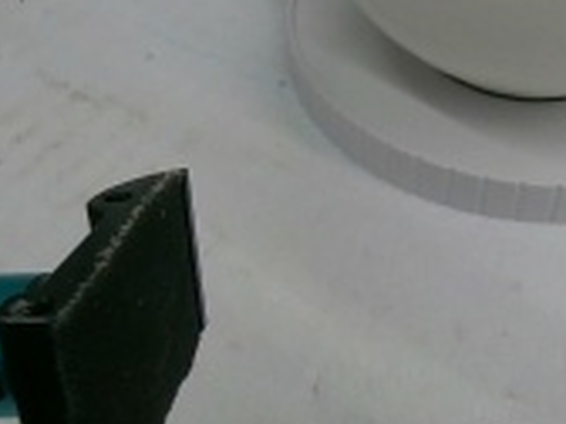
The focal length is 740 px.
Of the spot at [537, 408] and the spot at [170, 398], the one nearer the lens is the spot at [170, 398].
Straight-line distance, the spot at [476, 193] to the spot at [537, 408]: 0.07 m.
Measured in 3D, the distance from the spot at [210, 348] to the spot at [116, 233] is 0.10 m.
Between the spot at [116, 233] and the spot at [446, 89], the one more in the foreground is the spot at [116, 233].
